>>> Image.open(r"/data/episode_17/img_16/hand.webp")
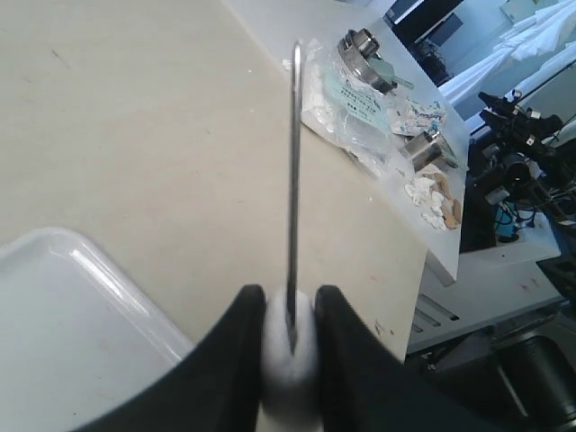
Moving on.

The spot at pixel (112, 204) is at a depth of 38.7 centimetres.
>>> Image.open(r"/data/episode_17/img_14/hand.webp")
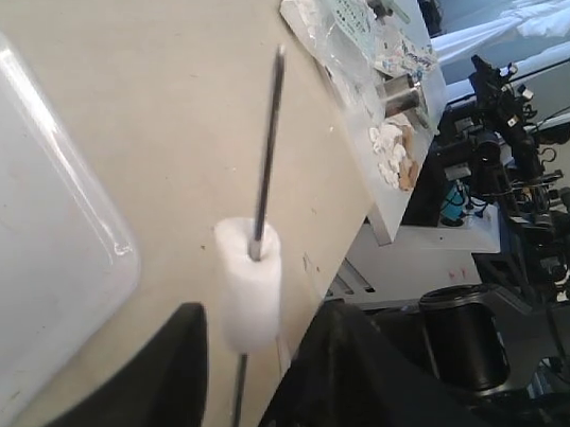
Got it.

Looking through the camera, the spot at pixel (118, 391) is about 8.0 centimetres away.
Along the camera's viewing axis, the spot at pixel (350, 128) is 88.7 centimetres out.
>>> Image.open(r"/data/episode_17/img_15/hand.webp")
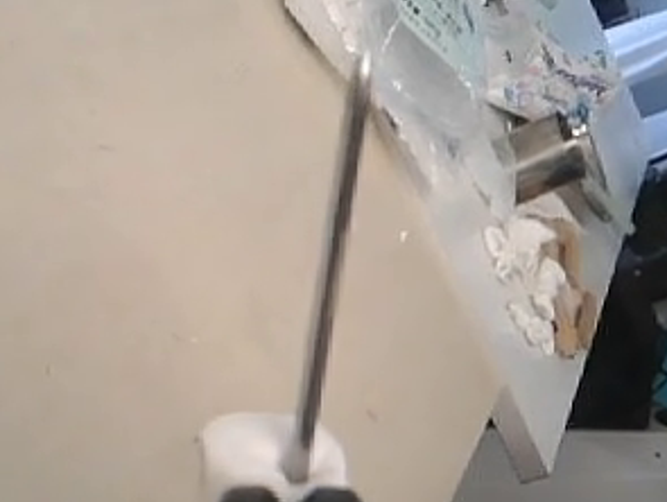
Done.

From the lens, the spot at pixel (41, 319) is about 42.9 centimetres away.
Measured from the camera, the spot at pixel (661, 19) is 353.6 centimetres away.
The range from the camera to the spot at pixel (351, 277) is 70.5 centimetres.
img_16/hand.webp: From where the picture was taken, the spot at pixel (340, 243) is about 62.4 centimetres away.
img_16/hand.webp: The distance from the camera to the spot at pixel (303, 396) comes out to 10.1 centimetres.
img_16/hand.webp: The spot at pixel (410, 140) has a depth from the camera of 103.9 centimetres.
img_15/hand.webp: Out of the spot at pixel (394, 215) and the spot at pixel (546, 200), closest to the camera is the spot at pixel (394, 215).
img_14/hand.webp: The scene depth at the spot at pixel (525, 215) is 142.5 centimetres.
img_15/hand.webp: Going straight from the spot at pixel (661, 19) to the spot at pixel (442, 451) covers 308.4 centimetres.
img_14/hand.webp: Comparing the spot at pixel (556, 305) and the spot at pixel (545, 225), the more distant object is the spot at pixel (545, 225).
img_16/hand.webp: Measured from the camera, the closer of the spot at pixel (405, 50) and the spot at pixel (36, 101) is the spot at pixel (36, 101).
